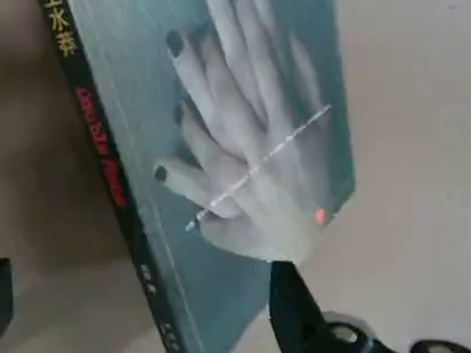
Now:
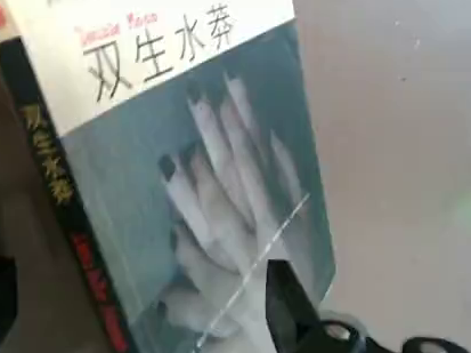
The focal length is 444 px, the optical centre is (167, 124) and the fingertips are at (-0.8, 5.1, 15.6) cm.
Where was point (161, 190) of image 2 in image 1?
[167, 64]
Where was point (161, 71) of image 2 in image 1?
out of view
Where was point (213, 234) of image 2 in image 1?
[221, 119]
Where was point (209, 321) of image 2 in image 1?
[211, 199]
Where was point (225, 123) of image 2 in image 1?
[240, 14]
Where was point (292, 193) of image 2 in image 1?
[311, 100]
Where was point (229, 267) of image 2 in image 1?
[236, 154]
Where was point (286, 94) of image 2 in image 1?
[313, 0]
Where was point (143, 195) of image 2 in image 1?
[148, 65]
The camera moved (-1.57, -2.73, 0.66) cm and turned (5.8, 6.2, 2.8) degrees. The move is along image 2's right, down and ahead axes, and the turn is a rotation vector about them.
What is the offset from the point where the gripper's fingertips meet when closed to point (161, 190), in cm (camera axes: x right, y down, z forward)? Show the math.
Match in image 1: (167, 64)
Lens distortion: small
Corrected for the turn = (167, 64) rotated by (-5.8, -6.2, -2.8) degrees = (117, 110)
Parallax in y = 110 - 190 = -80 px
Pixels from centre = 110 - 124 = -14 px
Depth = (focal length × move down - pixels from centre × move ahead) / parallax = (444 × (-2.73) - (-14) × 0.66) / (-80) = (-1212.12 - (-9.24)) / (-80) = -1202.88 / (-80) = 15.0 cm
Right of the camera = (x - centre x) × depth / focal length = (161 - 167) × 15.0 / 444 = -0.2 cm
Down from the camera = (y - centre y) × depth / focal length = (190 - 124) × 15.0 / 444 = 2.2 cm
Offset = (right, down, depth) - fingertips = (-0.2, 2.2, 15.0) - (-0.8, 5.1, 15.6) = (0.6, -2.9, -0.6) cm
Between the fingers? no
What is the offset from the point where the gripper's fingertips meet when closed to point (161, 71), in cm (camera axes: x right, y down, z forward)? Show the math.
Match in image 1: out of view, so can't triangulate
Depth by eye ≈ 15.4 cm
Right of the camera = (x - centre x) × depth / focal length = (161 - 167) × 15.4 / 444 = -0.2 cm
Down from the camera = (y - centre y) × depth / focal length = (71 - 124) × 15.4 / 444 = -1.8 cm
Offset = (right, down, depth) - fingertips = (-0.2, -1.8, 15.4) - (-0.8, 5.1, 15.6) = (0.6, -6.9, -0.2) cm
Between the fingers? no
